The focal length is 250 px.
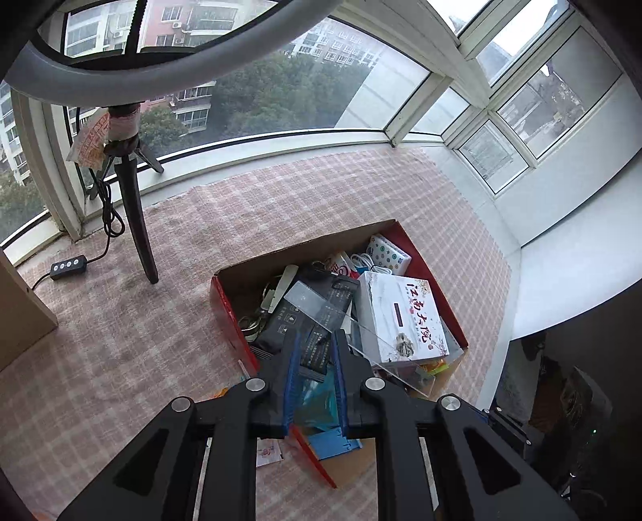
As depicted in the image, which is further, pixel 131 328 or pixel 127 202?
pixel 131 328

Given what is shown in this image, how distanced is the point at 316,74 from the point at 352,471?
673mm

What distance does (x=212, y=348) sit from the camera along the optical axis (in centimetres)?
27.1

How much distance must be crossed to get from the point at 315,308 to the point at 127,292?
0.796 feet

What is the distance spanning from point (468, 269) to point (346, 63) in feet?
2.00

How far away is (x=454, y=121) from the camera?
1.02 metres

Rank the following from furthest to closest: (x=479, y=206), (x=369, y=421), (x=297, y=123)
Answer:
(x=479, y=206), (x=297, y=123), (x=369, y=421)

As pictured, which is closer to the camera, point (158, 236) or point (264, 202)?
point (158, 236)

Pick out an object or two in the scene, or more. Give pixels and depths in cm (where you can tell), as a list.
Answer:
- red cardboard box (305, 245): 29.0 cm
- dotted small box (389, 253): 37.9 cm
- tripod (133, 192): 18.9 cm
- brown carton (20, 317)
- clear plastic strip (317, 305)

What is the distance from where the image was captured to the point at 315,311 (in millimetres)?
266

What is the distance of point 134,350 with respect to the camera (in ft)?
0.74

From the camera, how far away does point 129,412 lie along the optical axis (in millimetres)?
189

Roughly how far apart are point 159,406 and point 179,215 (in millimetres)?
268

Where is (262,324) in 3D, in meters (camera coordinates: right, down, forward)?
(-0.060, 0.058, 0.264)

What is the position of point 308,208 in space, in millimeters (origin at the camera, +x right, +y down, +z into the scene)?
(-15, -116, 438)

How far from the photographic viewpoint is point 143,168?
0.30 meters

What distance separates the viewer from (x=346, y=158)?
0.58m

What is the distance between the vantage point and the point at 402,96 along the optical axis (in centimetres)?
57.9
